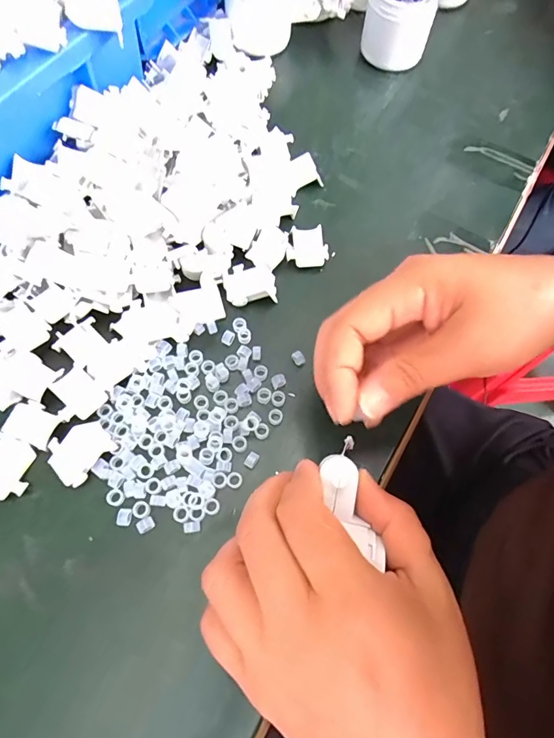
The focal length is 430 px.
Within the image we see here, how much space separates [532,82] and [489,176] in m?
0.152

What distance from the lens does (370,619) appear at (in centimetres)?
14.8

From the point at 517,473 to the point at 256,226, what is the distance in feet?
0.991

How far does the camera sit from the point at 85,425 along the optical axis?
255 mm

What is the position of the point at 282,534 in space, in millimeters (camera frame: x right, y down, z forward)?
(2, 66, 169)

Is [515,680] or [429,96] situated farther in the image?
[429,96]

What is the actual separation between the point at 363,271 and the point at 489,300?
133 mm

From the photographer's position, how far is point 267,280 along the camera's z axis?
30.1 cm

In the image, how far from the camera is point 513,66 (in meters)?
0.430

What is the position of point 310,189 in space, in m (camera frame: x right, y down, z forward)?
(0.027, -0.140, 0.340)

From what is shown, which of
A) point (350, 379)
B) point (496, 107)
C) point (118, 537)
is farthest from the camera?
point (496, 107)

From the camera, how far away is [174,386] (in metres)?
0.269

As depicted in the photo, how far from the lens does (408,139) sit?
1.209 feet

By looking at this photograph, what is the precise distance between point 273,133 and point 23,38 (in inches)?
6.44

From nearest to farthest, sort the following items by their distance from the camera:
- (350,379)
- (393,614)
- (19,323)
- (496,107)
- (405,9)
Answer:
(393,614) < (350,379) < (19,323) < (405,9) < (496,107)

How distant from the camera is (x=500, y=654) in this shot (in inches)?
11.13

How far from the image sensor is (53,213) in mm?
276

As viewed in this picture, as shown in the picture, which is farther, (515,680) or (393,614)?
(515,680)

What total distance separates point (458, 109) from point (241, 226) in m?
0.241

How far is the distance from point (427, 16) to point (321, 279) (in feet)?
0.850

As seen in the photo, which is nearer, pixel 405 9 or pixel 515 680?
pixel 515 680

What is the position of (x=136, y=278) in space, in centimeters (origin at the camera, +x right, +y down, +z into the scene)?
(-8.8, -5.7, 27.8)

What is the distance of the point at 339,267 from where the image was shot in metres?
0.317
